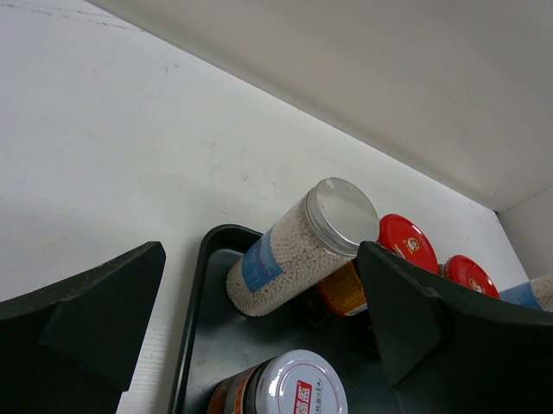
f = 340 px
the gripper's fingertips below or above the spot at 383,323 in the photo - above
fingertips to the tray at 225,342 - 0.179 m
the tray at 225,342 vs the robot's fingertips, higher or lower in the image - lower
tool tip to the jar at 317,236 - 0.085 m
